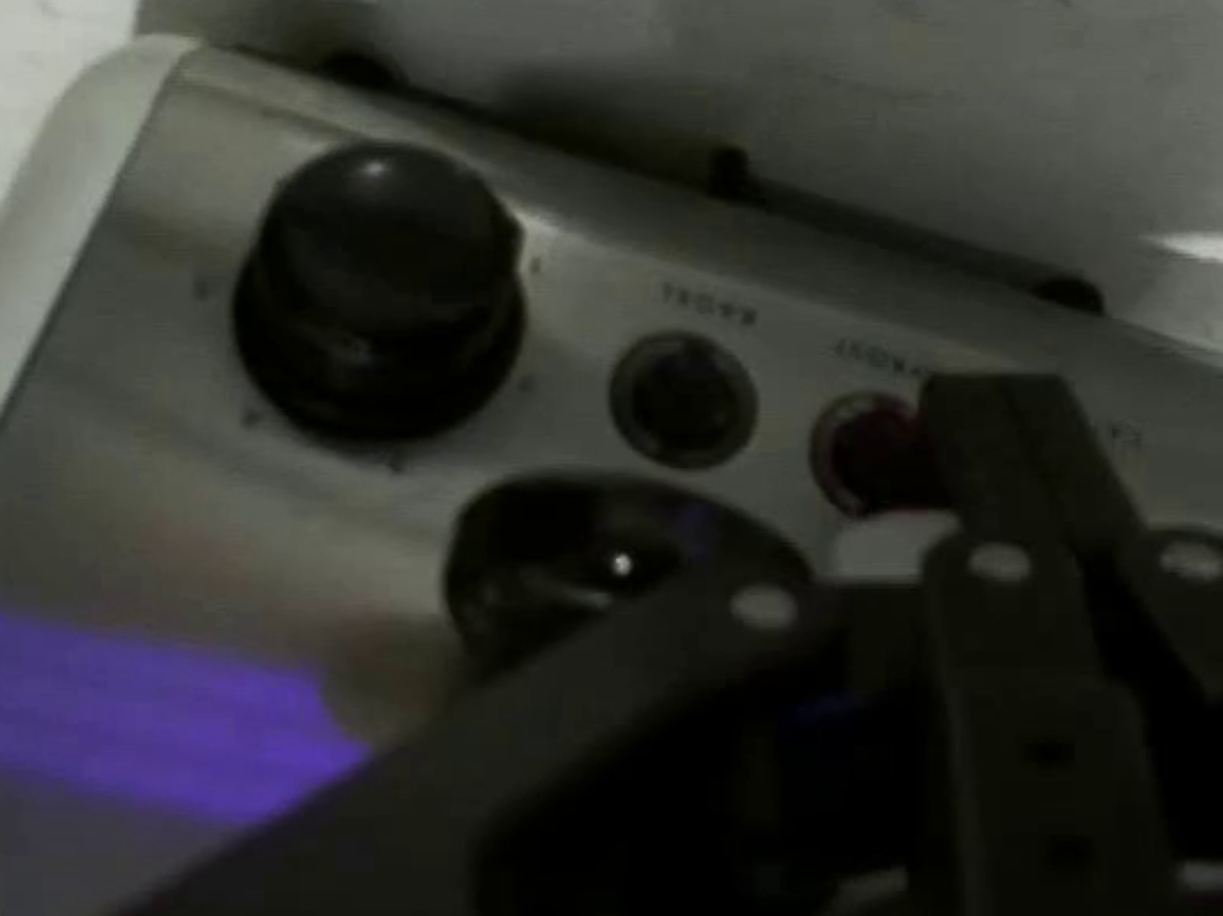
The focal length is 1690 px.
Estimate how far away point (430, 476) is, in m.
0.174
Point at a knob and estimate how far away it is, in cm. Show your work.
Location: (377, 280)
Endpoints: (378, 144), (378, 441)
Size in the image = 441 - 144 = 297 px
Real size: about 3.0 cm
Depth = focal length * real size / size in the image = 1690 * 3.0 / 297 = 17.1 cm
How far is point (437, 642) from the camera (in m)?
0.168
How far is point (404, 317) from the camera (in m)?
0.165
